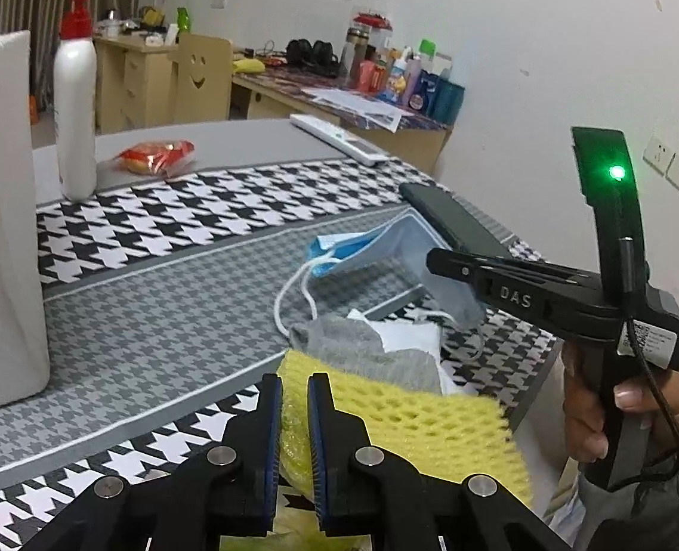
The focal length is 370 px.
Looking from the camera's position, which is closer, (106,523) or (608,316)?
(106,523)

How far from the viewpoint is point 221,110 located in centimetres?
99.4

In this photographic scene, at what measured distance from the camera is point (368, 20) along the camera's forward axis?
1097 millimetres

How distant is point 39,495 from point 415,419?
17.0 centimetres

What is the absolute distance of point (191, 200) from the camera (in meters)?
0.314

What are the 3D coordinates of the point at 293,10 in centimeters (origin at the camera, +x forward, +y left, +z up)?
(137.8, 16.8, 123.8)

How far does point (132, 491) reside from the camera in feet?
0.196

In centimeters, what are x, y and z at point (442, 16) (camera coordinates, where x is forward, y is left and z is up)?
(100.1, -38.3, 88.3)

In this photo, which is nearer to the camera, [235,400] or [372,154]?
[235,400]

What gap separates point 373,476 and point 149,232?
0.849 feet

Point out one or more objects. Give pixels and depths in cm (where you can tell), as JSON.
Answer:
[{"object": "pump bottle", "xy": [74, 113], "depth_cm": 21.8}, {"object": "yellow foam net", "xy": [416, 411]}, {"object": "grey sock", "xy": [349, 346], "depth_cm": 20.2}]

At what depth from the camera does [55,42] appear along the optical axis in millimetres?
2043

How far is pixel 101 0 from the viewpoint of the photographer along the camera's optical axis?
2.114m

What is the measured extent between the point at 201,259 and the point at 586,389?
0.268 meters

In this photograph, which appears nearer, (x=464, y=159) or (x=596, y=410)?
(x=596, y=410)

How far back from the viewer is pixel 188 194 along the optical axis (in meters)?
0.320

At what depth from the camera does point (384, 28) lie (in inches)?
44.14

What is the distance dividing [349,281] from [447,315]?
8.4 centimetres
